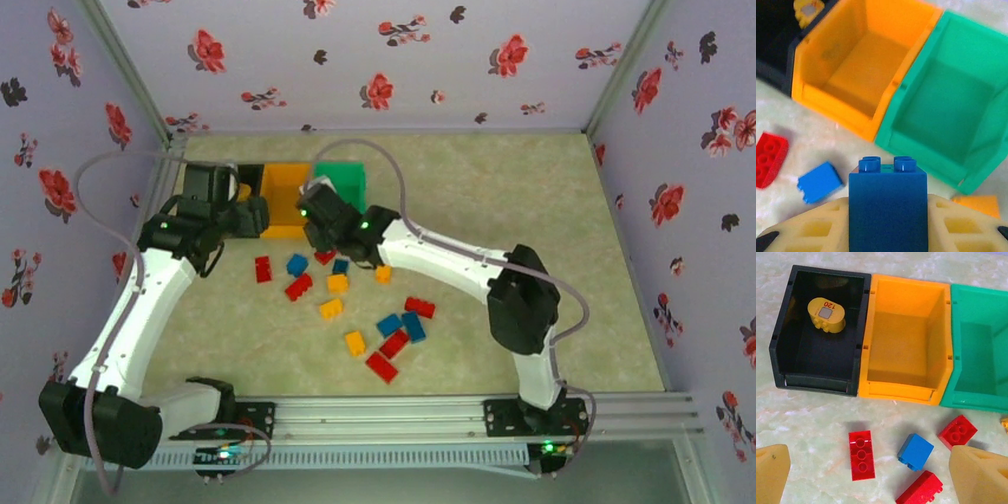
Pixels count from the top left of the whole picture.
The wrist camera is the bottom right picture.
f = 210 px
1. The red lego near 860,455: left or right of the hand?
To line up with the red lego near 860,455, the gripper must shift left.
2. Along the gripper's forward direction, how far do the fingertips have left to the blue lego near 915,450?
The gripper's remaining advance to be level with the blue lego near 915,450 is 0.130 m.
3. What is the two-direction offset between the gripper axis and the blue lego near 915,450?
The horizontal and vertical correction to target the blue lego near 915,450 is 0.063 m to the right and 0.153 m down.
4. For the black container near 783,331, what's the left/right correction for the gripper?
Taken left-right from the claw, the black container near 783,331 is located 0.120 m to the left.
